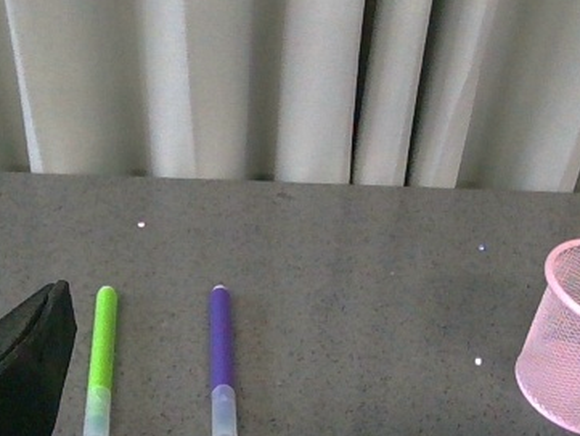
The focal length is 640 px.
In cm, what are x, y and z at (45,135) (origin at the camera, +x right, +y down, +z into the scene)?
(-24.4, -8.2, 62.7)

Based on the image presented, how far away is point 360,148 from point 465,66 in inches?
5.22

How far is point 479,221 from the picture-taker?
633mm

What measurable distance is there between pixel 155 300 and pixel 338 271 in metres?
0.156

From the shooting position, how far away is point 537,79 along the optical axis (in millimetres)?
645

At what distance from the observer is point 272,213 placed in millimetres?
618

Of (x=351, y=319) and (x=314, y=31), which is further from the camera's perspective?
(x=314, y=31)

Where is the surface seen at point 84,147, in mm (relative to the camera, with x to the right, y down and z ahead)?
(-215, -74, 659)

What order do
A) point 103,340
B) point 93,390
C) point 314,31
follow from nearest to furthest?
point 93,390 → point 103,340 → point 314,31

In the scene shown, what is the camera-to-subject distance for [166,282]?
0.525 m

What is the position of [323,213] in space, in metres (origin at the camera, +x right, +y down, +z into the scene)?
(0.032, -0.005, 0.624)

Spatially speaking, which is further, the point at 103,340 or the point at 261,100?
the point at 261,100

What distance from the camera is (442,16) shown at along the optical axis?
1.909 ft

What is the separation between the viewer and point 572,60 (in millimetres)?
611

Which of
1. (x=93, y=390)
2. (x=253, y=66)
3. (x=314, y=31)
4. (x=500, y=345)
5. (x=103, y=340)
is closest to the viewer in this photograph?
(x=93, y=390)

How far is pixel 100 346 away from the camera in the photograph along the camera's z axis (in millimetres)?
448

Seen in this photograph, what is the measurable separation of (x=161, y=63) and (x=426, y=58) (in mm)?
255

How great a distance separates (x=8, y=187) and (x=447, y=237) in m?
0.431

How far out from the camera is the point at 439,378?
0.462 m

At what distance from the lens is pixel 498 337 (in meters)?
0.502

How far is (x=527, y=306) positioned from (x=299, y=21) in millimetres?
311

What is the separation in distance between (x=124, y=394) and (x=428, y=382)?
0.209 metres
